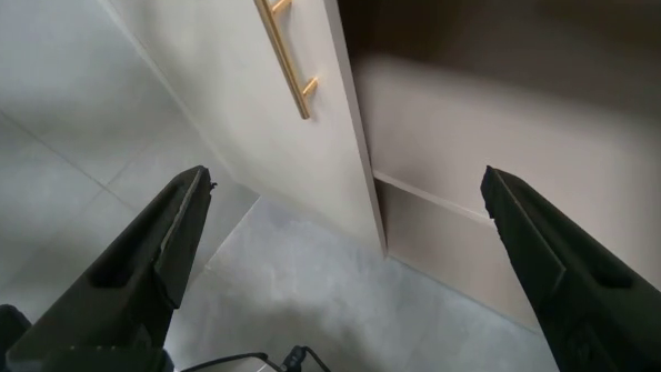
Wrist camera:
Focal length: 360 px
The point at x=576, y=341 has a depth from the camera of eight centimetres.
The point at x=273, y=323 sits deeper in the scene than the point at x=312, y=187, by twenty-one centimetres.
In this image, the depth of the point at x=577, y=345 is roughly eight centimetres.
